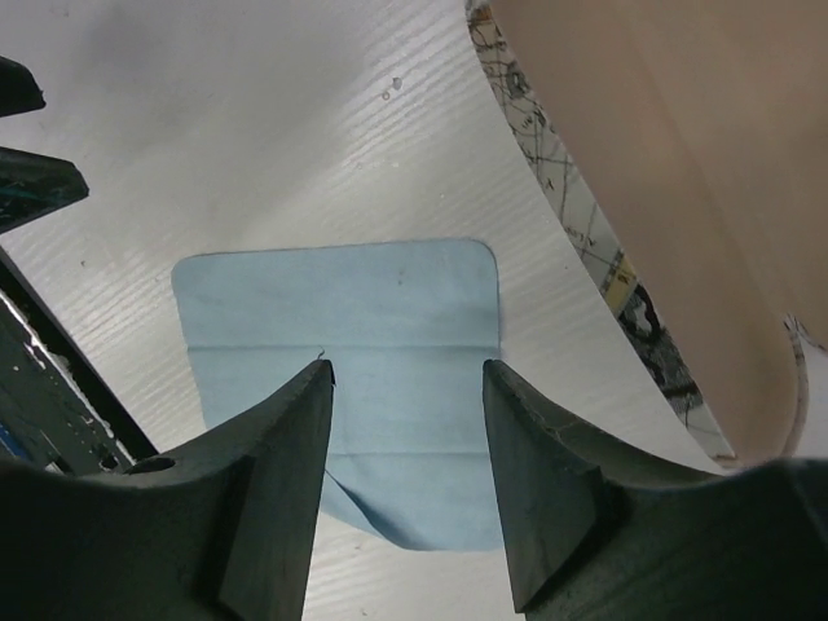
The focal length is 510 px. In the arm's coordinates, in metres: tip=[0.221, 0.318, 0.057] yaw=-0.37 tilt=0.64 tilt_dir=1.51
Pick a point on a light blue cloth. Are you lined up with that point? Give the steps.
Light blue cloth: pixel (404, 317)
Going straight down, the gripper lands at: (433, 324)
Gap right in the picture ~ -0.011 m
Gap up in the picture ~ 0.002 m
Picture right, in the arm's axes = (cos(yaw), sin(yaw)) = (cos(-0.37), sin(-0.37)) = (0.932, -0.362)
Picture up, in the arm's axes = (-sin(yaw), cos(yaw)) = (0.362, 0.932)
Move = gap right * picture right + gap up * picture up = -0.011 * (0.932, -0.362) + 0.002 * (0.362, 0.932) = (-0.010, 0.006) m
Target = tip + move = (0.221, 0.318) + (-0.010, 0.006) = (0.211, 0.324) m
Length of the move = sqrt((-0.010)**2 + 0.006**2) = 0.012 m
Lined up (within 0.02 m)? 0.012 < 0.02, so yes
